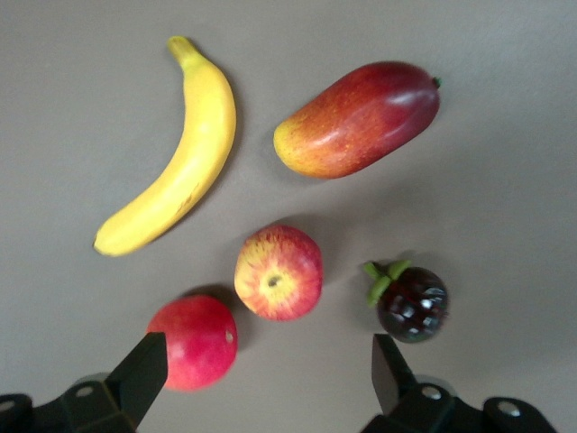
Q: If a strip of tape covers one side edge of the picture far enough to hide the apple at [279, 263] but not the dark purple fruit at [411, 297], which edge is it on: left or right?
A: Left.
Q: With sorted(objs, key=lambda o: o.x), would the yellow banana appear after or before a detection at the image's centre column?
A: Before.
Q: A vertical partition drawn in the image halfway between the yellow banana and the dark purple fruit at [411, 297] splits the picture in two. Which part holds the yellow banana: left or right?
A: Left.
Q: One statement says the smooth pink-red round fruit at [196, 324] is right of the image centre; another says it is left. Which should be accepted, the second or the first?
A: The second.
